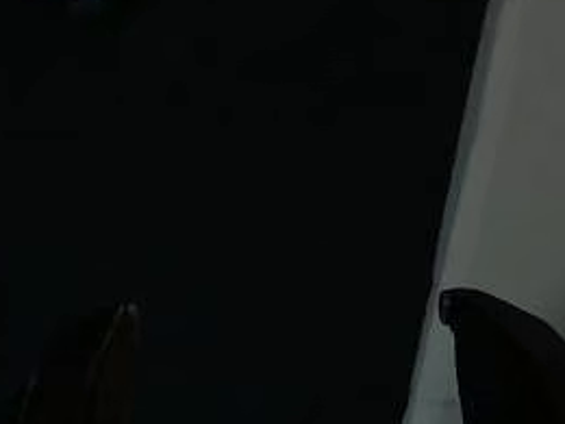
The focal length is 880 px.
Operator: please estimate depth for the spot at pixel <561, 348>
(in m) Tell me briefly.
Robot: The spot at pixel <561, 348> sits about 0.09 m away.
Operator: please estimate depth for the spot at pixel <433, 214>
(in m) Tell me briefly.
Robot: The spot at pixel <433, 214> sits about 0.64 m away.
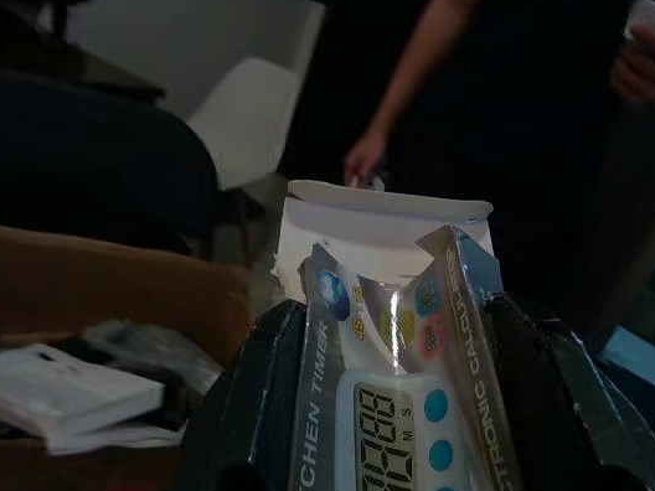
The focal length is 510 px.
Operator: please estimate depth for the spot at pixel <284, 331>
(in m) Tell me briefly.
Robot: The spot at pixel <284, 331> sits about 0.09 m away.
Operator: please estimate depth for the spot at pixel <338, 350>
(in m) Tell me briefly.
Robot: The spot at pixel <338, 350> sits about 0.11 m away.
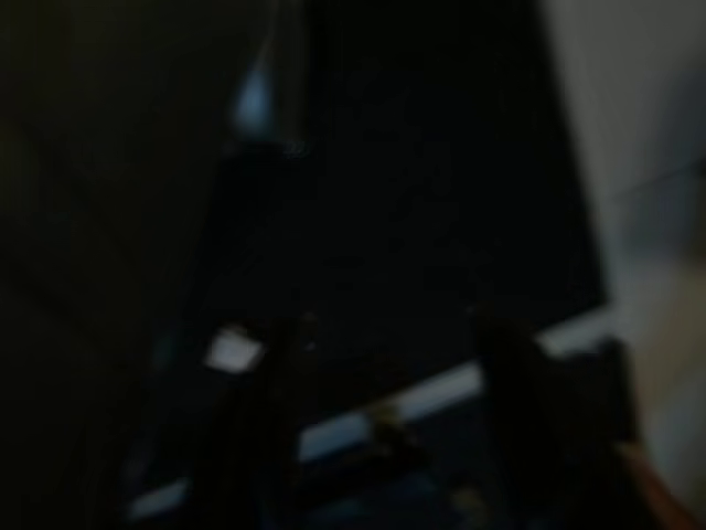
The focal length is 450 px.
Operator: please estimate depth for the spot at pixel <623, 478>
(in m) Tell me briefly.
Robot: The spot at pixel <623, 478> sits about 0.08 m away.
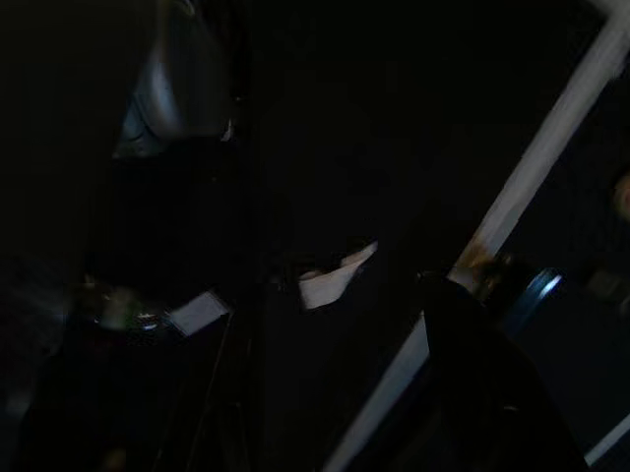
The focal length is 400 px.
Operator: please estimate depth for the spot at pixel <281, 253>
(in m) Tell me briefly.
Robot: The spot at pixel <281, 253> sits about 0.56 m away.
